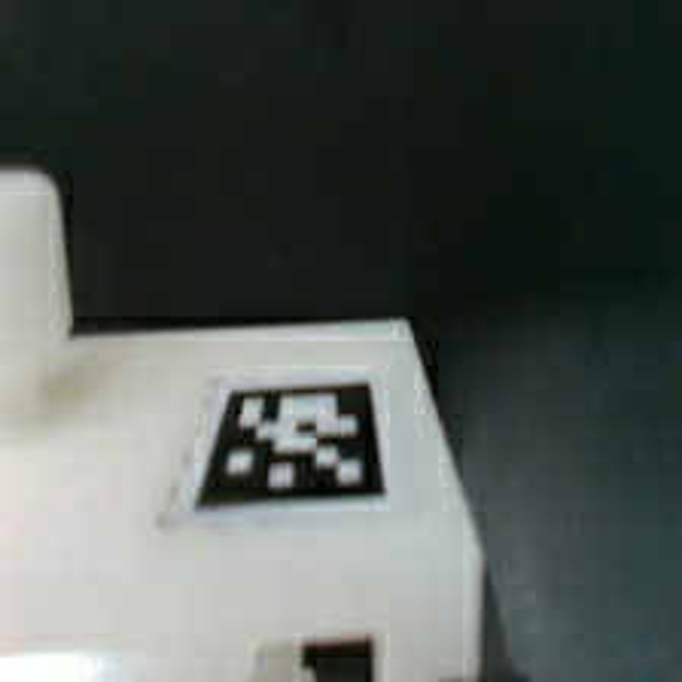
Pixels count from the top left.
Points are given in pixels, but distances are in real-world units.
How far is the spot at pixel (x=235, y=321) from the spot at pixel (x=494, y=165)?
1.8 inches
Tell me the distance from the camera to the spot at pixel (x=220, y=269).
3.2 inches
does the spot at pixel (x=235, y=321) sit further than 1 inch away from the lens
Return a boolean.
True
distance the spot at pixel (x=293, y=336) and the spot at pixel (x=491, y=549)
1.8 inches
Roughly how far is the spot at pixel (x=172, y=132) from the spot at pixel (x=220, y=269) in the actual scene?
0.6 inches
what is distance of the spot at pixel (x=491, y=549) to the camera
3.7 inches
